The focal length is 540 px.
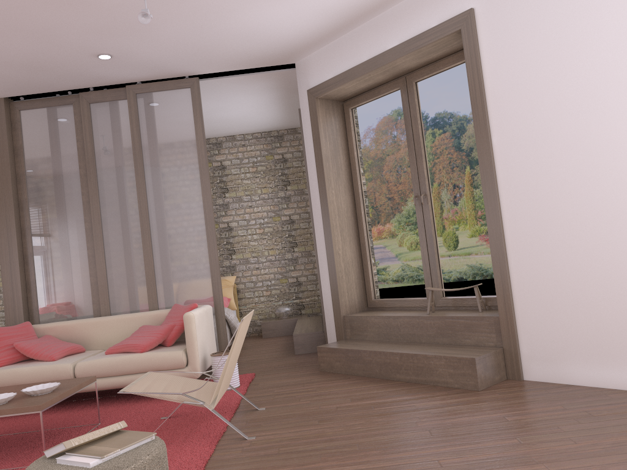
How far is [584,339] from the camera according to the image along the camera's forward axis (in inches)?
147

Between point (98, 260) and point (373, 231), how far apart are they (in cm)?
298

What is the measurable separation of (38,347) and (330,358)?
2.76m

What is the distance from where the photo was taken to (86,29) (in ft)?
15.0

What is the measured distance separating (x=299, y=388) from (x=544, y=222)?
2.40m

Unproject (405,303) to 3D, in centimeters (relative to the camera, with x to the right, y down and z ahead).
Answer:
(91, 68, 539)

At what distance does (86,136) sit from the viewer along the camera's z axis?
597cm

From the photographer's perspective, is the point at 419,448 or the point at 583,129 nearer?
the point at 419,448

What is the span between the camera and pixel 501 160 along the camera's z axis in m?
4.13

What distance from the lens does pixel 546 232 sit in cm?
389

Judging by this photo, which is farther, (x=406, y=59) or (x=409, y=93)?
(x=409, y=93)

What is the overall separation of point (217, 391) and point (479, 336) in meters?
2.12

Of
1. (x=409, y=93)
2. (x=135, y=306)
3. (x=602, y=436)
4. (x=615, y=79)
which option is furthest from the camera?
(x=135, y=306)

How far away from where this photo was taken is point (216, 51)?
17.6ft

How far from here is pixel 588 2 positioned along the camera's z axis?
3578 mm

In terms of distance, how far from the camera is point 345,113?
5.87 m

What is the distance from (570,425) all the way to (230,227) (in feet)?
21.1

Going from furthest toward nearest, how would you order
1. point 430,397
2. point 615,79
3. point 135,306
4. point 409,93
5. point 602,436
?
1. point 135,306
2. point 409,93
3. point 430,397
4. point 615,79
5. point 602,436

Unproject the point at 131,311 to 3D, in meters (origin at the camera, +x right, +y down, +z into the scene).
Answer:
(-1.98, 0.83, 5.89)

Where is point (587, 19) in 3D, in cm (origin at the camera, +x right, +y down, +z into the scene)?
(181, -142, 359)

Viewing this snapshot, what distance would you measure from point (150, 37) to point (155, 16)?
420 millimetres

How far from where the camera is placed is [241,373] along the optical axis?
18.5 ft

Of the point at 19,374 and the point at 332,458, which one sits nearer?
the point at 332,458
